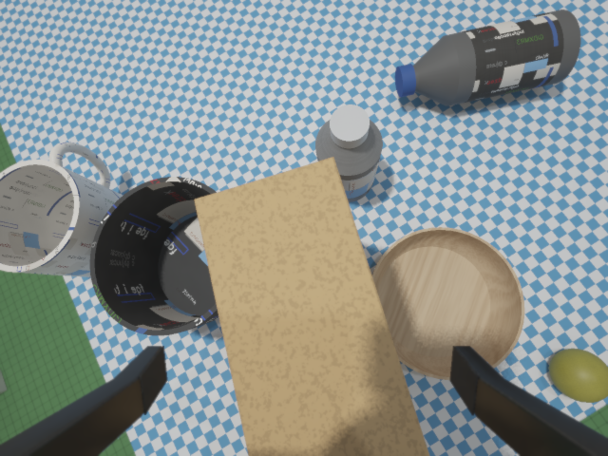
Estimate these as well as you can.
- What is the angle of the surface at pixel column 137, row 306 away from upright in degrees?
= 4
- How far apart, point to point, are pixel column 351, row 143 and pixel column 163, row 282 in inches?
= 9.9
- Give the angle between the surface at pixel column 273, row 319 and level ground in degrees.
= 0
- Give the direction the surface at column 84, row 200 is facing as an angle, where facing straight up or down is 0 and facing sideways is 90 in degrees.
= 89
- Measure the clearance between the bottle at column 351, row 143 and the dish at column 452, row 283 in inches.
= 2.4
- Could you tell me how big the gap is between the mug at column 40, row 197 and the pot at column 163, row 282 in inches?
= 0.2
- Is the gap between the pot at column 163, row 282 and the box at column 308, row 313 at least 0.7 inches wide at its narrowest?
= no
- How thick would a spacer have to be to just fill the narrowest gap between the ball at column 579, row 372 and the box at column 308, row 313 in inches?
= 5.6
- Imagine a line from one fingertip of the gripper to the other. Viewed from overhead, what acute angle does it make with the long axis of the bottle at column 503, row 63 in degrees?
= 9
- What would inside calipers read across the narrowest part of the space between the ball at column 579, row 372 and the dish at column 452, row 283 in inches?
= 1.7
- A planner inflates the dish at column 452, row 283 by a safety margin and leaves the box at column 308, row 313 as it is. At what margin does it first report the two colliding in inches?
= 0.2
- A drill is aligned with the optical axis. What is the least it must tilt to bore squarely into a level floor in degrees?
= 13
